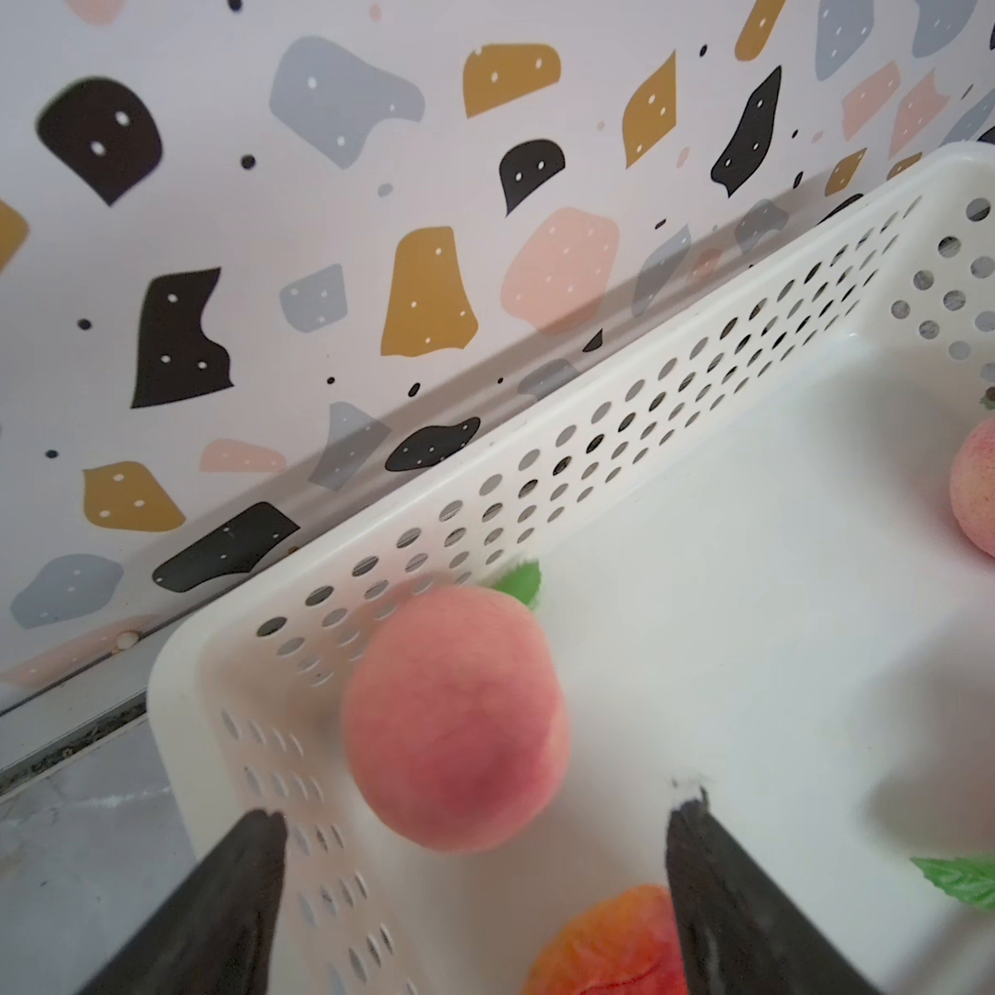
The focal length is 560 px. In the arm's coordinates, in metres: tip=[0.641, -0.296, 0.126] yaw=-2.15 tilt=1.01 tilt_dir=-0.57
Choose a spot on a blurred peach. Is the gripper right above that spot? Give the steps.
Blurred peach: at (458, 715)
Spot straight below the gripper: (482, 847)
Error right in the image ~ -0.006 m
Error up in the image ~ 0.027 m
Image right, in the arm's axes = (cos(yaw), sin(yaw)) = (cos(-2.15), sin(-2.15)) = (-0.547, -0.837)
Image up, in the arm's axes = (-sin(yaw), cos(yaw)) = (0.837, -0.547)
Move = error right * image right + error up * image up = -0.006 * (-0.547, -0.837) + 0.027 * (0.837, -0.547) = (0.026, -0.010) m
New position = tip + move = (0.641, -0.296) + (0.026, -0.010) = (0.667, -0.306) m
Distance to move = sqrt(0.026**2 + (-0.010)**2) = 0.028 m
Lined up (within 0.02 m)? 0.028 >= 0.02, so no
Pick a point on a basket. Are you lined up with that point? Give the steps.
Basket: at (639, 405)
Spot straight below the gripper: (482, 847)
Error right in the image ~ 0.056 m
Error up in the image ~ 0.126 m
Image right, in the arm's axes = (cos(yaw), sin(yaw)) = (cos(-2.15), sin(-2.15)) = (-0.547, -0.837)
Image up, in the arm's axes = (-sin(yaw), cos(yaw)) = (0.837, -0.547)
Move = error right * image right + error up * image up = 0.056 * (-0.547, -0.837) + 0.126 * (0.837, -0.547) = (0.075, -0.116) m
New position = tip + move = (0.641, -0.296) + (0.075, -0.116) = (0.716, -0.412) m
Distance to move = sqrt(0.075**2 + (-0.116)**2) = 0.138 m
Lined up (within 0.02 m)? 0.138 >= 0.02, so no
